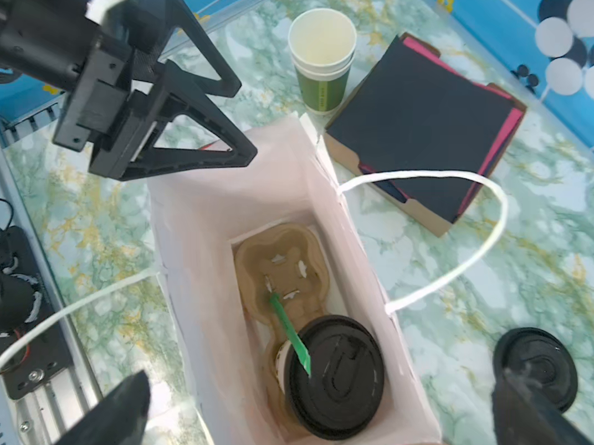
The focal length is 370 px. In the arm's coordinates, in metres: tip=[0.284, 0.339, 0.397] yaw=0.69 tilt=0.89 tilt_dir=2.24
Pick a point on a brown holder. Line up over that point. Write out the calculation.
Brown holder: at (275, 257)
Spot straight below the gripper: (303, 375)
Error right in the image ≈ -0.036 m
Error up in the image ≈ 0.124 m
Image right, in the arm's axes = (cos(yaw), sin(yaw)) = (cos(0.69), sin(0.69)) = (0.771, 0.637)
Image up, in the arm's axes = (-sin(yaw), cos(yaw)) = (-0.637, 0.771)
Move = error right · image right + error up · image up = -0.036 · (0.771, 0.637) + 0.124 · (-0.637, 0.771) = (-0.107, 0.073) m
New position = tip + move = (0.284, 0.339) + (-0.107, 0.073) = (0.177, 0.412) m
Distance to move = √((-0.107)² + 0.073²) = 0.130 m
Lined up before moving (within 0.02 m)? 0.130 ≥ 0.02, so no
